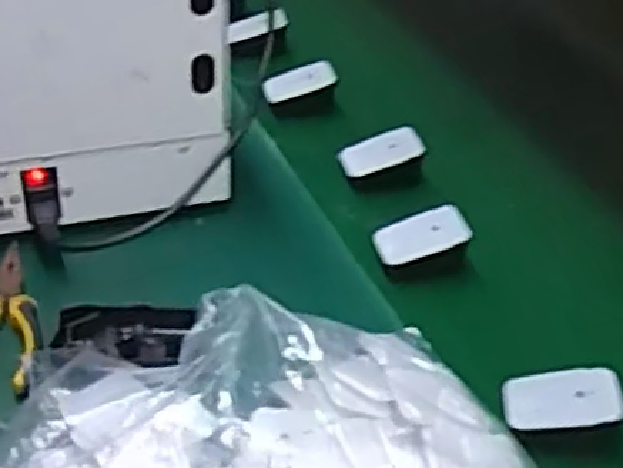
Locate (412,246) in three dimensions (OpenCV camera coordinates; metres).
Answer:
(0.078, 0.009, 0.740)

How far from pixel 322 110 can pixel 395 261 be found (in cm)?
26.1

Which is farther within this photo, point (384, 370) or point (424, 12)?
point (424, 12)

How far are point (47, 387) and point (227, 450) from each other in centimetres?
15.1

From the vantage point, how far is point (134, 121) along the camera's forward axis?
0.722 meters

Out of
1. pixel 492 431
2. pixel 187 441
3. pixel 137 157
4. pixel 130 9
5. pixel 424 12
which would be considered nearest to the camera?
pixel 187 441

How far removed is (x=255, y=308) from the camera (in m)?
0.589

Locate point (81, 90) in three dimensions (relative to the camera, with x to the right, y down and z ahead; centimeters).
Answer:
(-17.0, -10.6, 69.5)

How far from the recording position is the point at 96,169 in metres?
0.735

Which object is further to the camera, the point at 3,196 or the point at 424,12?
the point at 424,12

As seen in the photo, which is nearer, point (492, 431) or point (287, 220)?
point (492, 431)

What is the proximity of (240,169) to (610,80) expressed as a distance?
48.58 inches

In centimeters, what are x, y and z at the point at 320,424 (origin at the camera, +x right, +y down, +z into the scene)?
(0.5, 10.3, 52.5)

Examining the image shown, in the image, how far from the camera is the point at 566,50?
1821 mm

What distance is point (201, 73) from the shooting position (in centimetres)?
71.7

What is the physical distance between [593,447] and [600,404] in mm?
48

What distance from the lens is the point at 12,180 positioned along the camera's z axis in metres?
0.718

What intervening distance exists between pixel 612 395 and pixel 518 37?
133.0 centimetres

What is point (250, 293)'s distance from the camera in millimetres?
592

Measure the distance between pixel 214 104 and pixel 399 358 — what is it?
0.251 meters

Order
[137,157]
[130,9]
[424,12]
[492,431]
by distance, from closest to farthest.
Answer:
[492,431], [130,9], [137,157], [424,12]

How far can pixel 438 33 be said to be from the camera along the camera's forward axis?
1.867 m

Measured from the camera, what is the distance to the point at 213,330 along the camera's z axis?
0.577 m
